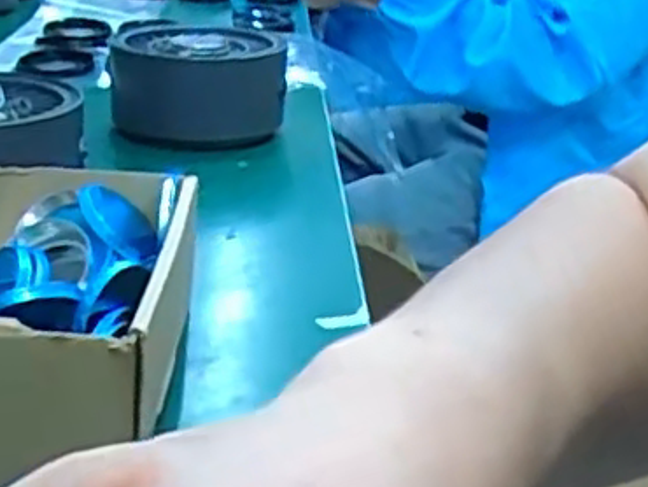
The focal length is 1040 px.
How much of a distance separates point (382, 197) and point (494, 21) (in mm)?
231

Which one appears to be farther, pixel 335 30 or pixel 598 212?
pixel 335 30

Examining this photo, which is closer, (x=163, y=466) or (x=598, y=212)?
(x=163, y=466)

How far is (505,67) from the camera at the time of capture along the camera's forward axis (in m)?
1.10

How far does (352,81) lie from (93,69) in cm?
36.9

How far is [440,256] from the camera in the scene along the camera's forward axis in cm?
128.1

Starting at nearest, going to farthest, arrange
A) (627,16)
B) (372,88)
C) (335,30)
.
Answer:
(627,16), (372,88), (335,30)

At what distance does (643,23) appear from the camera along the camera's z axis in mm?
1142

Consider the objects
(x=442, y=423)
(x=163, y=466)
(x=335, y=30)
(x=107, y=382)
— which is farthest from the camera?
(x=335, y=30)

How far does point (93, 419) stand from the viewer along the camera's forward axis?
13.66 inches

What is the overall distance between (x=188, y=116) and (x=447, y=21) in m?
0.45

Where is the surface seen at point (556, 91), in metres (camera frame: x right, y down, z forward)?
(0.238, -0.157, 1.093)

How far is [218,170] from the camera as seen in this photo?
0.75m

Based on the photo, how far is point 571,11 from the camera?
3.478 ft

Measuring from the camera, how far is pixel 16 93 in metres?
0.64

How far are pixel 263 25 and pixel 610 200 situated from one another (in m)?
1.06

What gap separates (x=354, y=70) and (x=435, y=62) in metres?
0.15

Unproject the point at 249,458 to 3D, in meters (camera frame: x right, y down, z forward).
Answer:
(-0.013, 0.037, 0.179)

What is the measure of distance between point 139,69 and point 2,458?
18.34 inches

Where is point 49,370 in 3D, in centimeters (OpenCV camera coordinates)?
(-9.2, 4.3, 34.2)

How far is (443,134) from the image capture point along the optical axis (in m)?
1.44

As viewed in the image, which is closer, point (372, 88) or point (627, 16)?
point (627, 16)

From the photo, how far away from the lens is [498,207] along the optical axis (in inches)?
47.91
